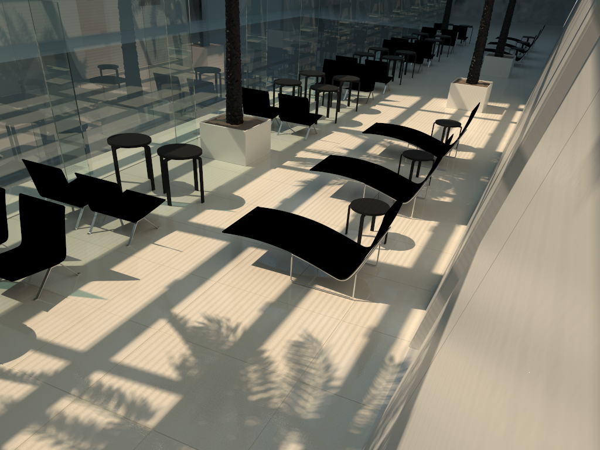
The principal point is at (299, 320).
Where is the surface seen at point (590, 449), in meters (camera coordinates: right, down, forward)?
(0.19, 0.08, 0.33)

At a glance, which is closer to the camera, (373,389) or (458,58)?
(373,389)

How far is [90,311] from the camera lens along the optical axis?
562 cm

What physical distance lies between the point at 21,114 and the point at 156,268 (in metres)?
3.06

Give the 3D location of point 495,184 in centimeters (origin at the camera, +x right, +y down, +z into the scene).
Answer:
(177, -123, 463)

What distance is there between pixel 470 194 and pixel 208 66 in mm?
5927

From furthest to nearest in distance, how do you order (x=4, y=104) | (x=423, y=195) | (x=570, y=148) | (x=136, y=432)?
(x=423, y=195) > (x=4, y=104) > (x=136, y=432) > (x=570, y=148)

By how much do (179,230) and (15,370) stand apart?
3220 mm

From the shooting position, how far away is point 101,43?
26.0 feet

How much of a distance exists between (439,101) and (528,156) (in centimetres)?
1241

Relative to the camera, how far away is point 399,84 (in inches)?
655

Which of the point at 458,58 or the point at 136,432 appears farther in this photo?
the point at 458,58

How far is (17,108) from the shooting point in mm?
6980

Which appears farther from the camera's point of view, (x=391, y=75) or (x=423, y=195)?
(x=391, y=75)

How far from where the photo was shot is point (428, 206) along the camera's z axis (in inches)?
336

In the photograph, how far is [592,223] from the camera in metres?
0.61

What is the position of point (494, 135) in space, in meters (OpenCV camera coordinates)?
(4.71, -4.47, 12.35)

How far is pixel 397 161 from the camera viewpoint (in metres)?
10.3

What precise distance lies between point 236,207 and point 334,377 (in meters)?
4.12

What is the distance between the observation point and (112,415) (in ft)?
14.5

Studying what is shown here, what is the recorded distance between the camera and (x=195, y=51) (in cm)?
1000

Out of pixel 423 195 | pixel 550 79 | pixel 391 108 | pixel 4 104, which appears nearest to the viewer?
pixel 550 79

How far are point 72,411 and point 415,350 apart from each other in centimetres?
336
